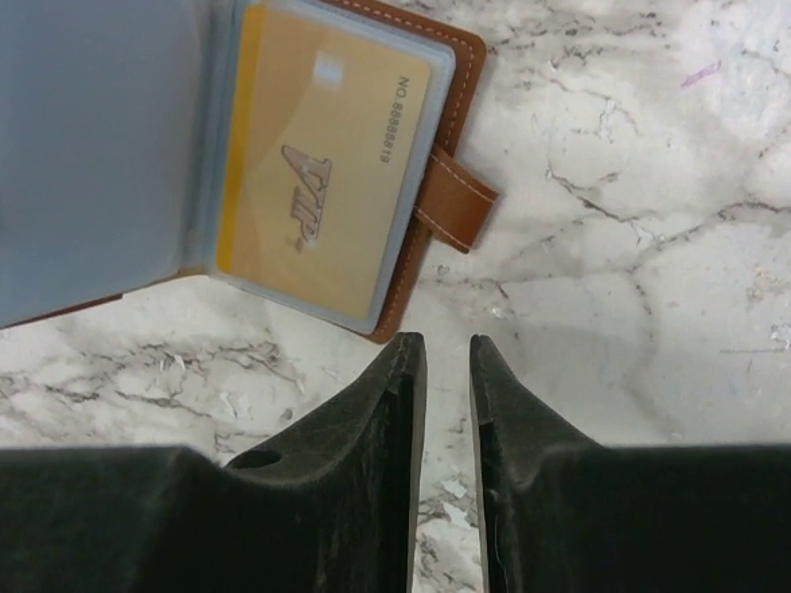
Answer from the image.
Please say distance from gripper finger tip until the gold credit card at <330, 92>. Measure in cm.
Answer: 8.0
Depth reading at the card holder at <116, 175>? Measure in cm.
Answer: 15.0
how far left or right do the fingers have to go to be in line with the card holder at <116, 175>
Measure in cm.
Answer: left: 8.5
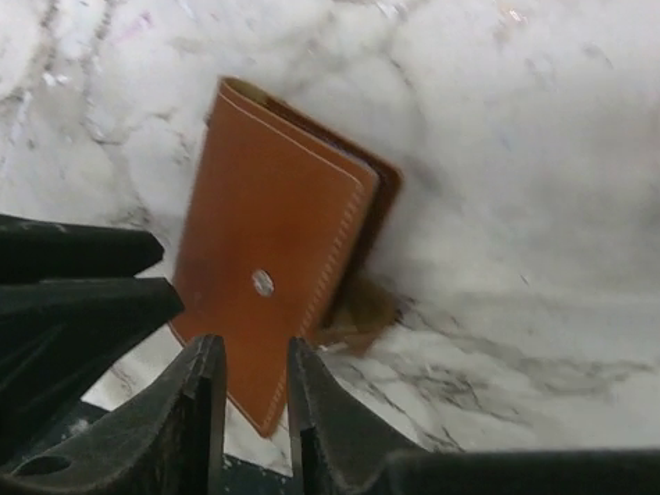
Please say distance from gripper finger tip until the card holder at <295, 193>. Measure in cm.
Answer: 5.8
